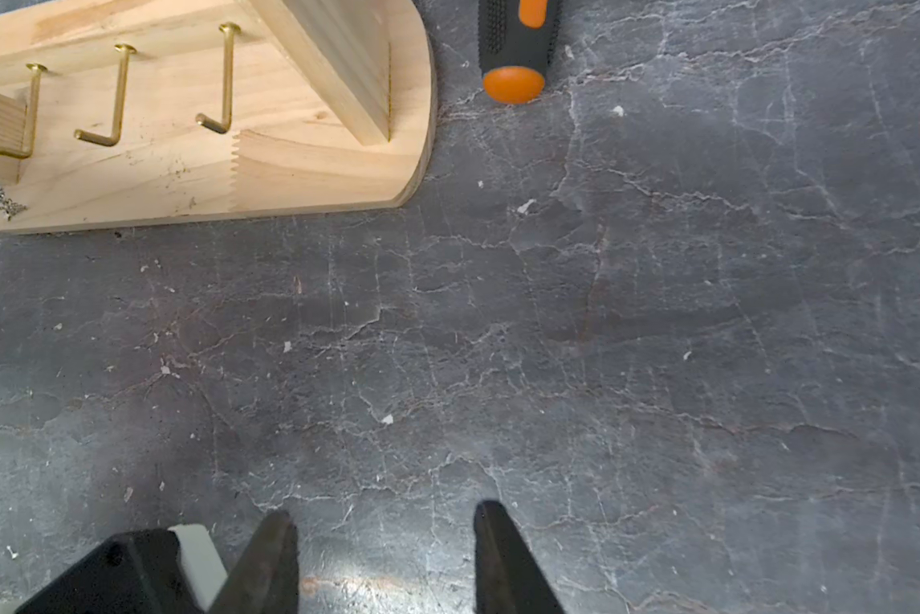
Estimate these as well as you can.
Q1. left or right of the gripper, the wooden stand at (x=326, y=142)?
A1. Left

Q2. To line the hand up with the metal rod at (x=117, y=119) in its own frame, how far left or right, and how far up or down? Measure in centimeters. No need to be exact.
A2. Left: 9 centimeters and up: 4 centimeters

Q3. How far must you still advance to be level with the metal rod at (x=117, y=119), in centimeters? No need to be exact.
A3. 11 centimeters

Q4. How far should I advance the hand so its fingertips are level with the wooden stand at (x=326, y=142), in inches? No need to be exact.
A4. 7 inches

